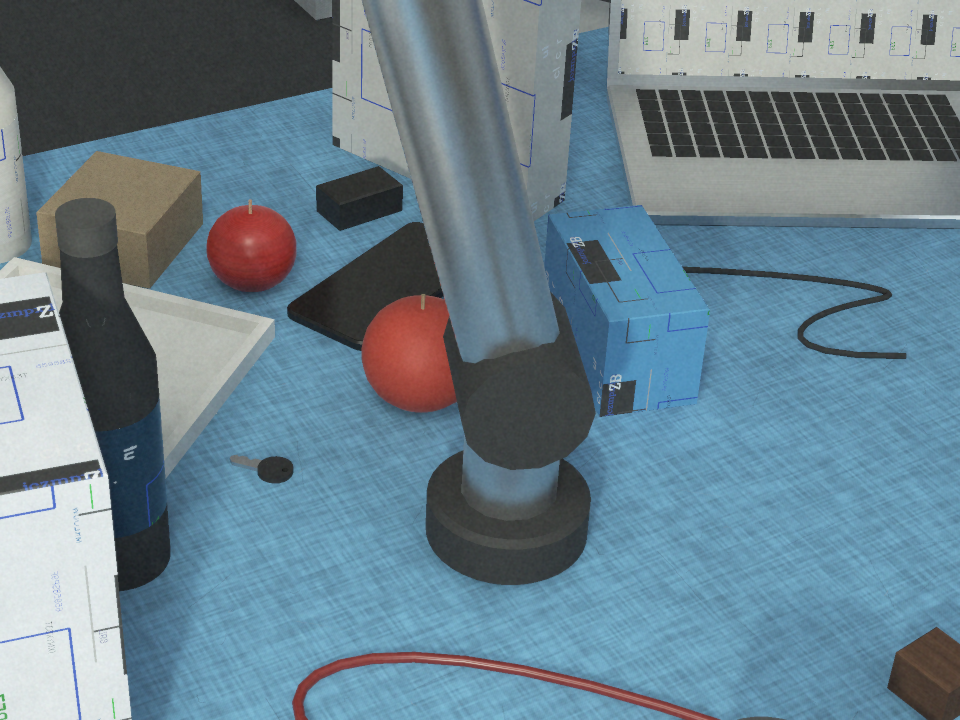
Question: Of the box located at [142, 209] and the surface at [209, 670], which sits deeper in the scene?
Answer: The box located at [142, 209]

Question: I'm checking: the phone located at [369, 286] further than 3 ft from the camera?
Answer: Yep

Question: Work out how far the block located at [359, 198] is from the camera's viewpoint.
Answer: 4.4 ft

